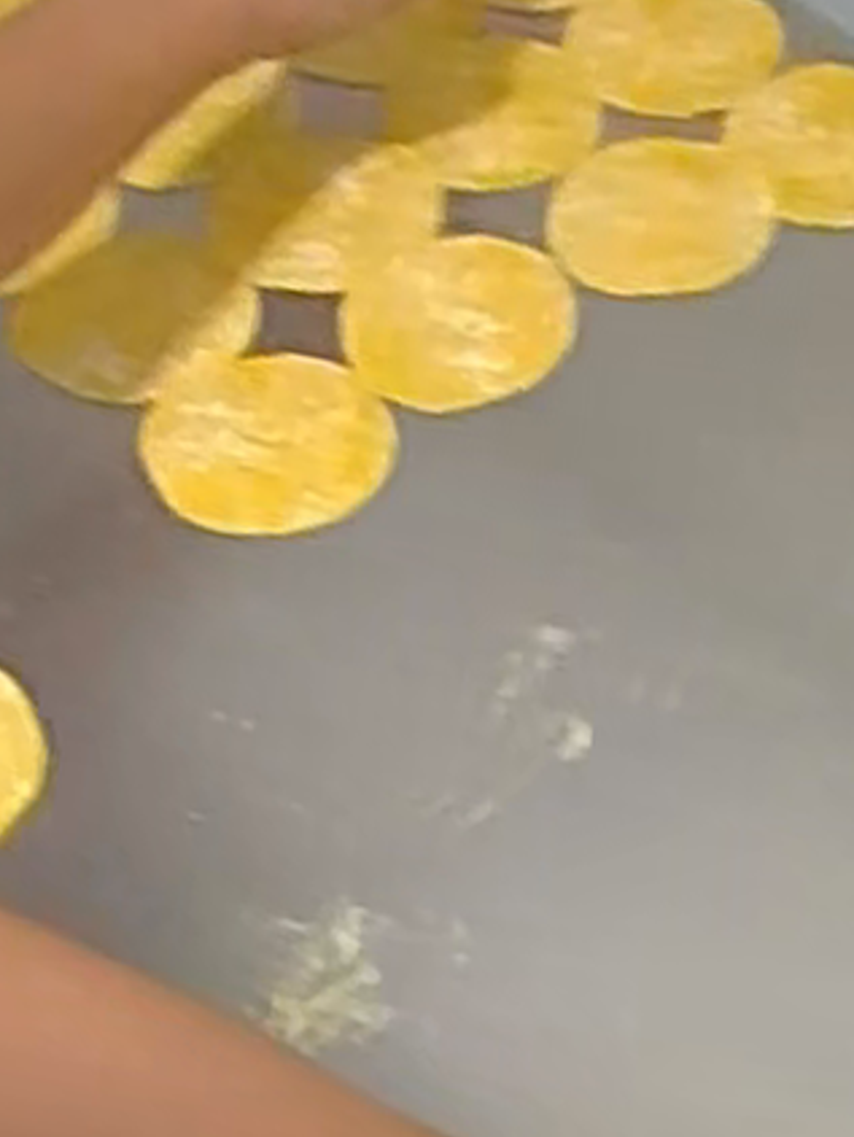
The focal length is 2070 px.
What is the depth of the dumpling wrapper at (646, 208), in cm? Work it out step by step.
Edges: (543, 222), (776, 222)
Physical size ~ 8.6 cm
Size in pixels = 776 - 543 = 233 px
Distance = focal length * physical size / size in pixels = 2070 * 8.6 / 233 = 76.4 cm
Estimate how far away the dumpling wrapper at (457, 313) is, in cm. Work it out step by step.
Edges: (338, 325), (578, 325)
Physical size ~ 8.5 cm
Size in pixels = 578 - 338 = 240 px
Distance = focal length * physical size / size in pixels = 2070 * 8.5 / 240 = 73.3 cm
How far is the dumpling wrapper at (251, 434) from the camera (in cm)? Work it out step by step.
Edges: (136, 445), (398, 445)
Physical size ~ 9.0 cm
Size in pixels = 398 - 136 = 262 px
Distance = focal length * physical size / size in pixels = 2070 * 9.0 / 262 = 71.1 cm
